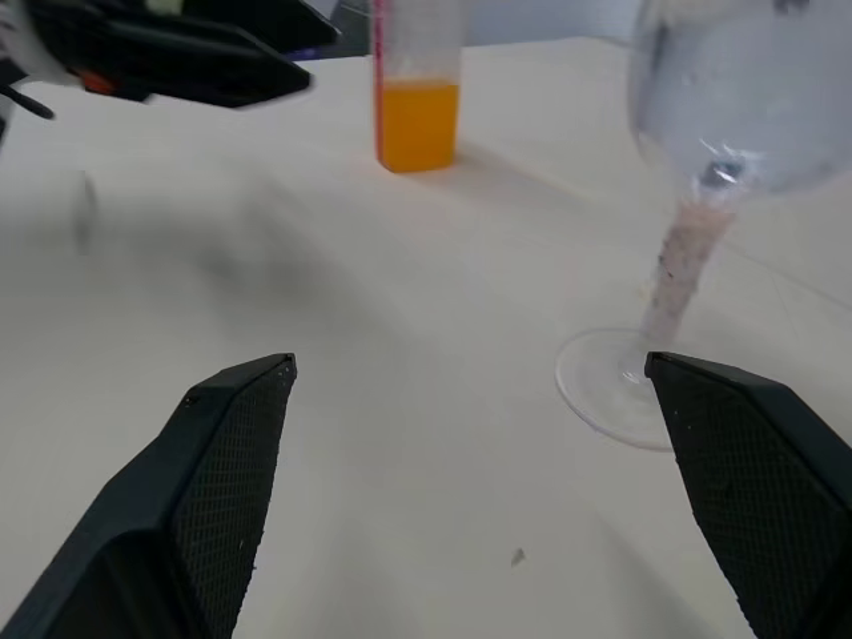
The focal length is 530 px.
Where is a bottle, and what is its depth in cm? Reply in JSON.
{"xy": [418, 33], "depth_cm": 33.1}
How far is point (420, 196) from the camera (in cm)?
34.4
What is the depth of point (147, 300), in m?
0.246
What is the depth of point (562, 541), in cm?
15.8
